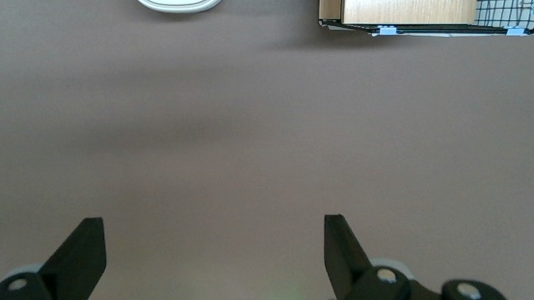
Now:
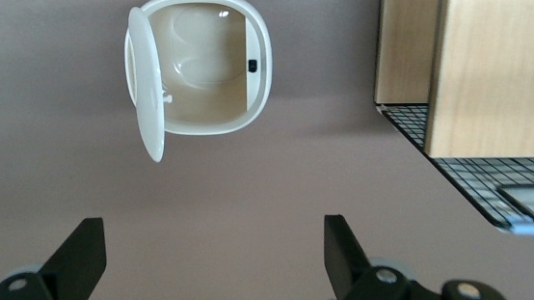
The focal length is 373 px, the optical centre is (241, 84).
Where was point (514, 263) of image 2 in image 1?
[438, 170]
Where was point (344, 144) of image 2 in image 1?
[294, 57]
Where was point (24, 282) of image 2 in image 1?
on the gripper
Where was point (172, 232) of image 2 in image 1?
[148, 138]
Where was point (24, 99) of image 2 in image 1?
[30, 14]
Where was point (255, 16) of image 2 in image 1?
out of view
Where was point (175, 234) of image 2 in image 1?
[152, 140]
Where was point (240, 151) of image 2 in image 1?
[208, 63]
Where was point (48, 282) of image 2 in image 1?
on the gripper
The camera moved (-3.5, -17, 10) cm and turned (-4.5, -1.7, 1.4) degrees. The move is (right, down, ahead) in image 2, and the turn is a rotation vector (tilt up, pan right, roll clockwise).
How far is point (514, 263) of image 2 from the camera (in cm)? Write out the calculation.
Match in image 1: (438, 170)
Lens distortion: small
Corrected for the turn = (438, 170) rotated by (4.5, 1.7, -1.4) degrees = (451, 136)
Parallax in y = 136 − 263 = -127 px
Pixels from centre = 136 − 84 = 52 px
Depth = (focal length × move down − pixels from centre × move ahead) / parallax = (373 × (-17) − 52 × 10) / (-127) = (-6341 − 520) / (-127) = -6861 / (-127) = 54.0 cm
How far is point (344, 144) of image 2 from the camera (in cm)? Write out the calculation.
Match in image 1: (294, 57)
Lens distortion: small
Corrected for the turn = (294, 57) rotated by (4.5, 1.7, -1.4) degrees = (305, 26)
Parallax in y = 26 − 144 = -118 px
Pixels from centre = 26 − 84 = -58 px
Depth = (focal length × move down − pixels from centre × move ahead) / parallax = (373 × (-17) − (-58) × 10) / (-118) = (-6341 − (-580)) / (-118) = -5761 / (-118) = 48.8 cm
